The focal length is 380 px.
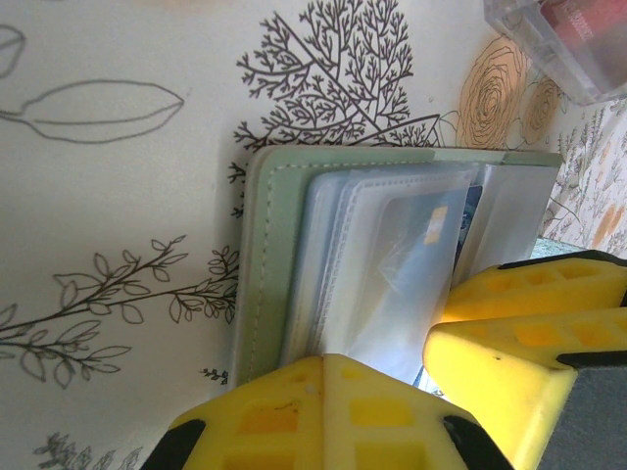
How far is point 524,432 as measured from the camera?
9.1 centimetres

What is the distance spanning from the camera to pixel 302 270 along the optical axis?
0.08m

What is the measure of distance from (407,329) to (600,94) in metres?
0.13

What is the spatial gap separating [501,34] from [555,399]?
0.10 m

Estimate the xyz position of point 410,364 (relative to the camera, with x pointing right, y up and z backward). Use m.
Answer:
(0.031, -0.042, -0.125)

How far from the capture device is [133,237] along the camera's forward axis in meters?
0.06

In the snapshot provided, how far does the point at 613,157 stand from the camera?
24.7cm

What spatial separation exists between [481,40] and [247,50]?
74mm

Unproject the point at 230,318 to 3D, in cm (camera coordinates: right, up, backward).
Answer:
(-1.8, -1.8, -8.2)

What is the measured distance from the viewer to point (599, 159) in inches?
8.89

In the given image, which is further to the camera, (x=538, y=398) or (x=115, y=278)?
(x=538, y=398)

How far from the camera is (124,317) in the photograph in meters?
0.07

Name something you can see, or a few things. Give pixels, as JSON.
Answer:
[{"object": "clear case", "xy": [549, 44]}]

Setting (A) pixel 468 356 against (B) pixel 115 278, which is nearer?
(B) pixel 115 278

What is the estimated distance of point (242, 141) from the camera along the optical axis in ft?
0.22

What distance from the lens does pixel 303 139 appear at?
77 mm

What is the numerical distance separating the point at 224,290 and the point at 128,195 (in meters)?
0.03
